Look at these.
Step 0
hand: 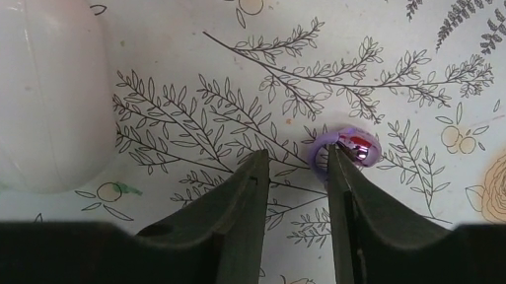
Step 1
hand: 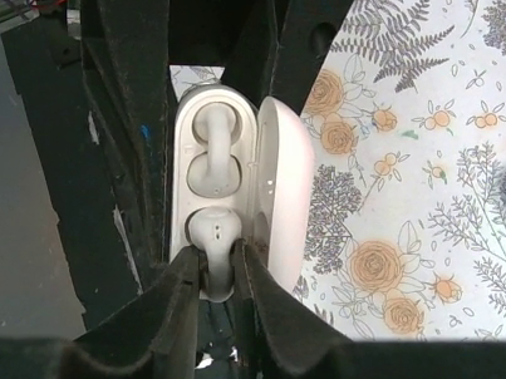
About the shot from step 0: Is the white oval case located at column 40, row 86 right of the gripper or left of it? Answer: For the white oval case located at column 40, row 86, it's left.
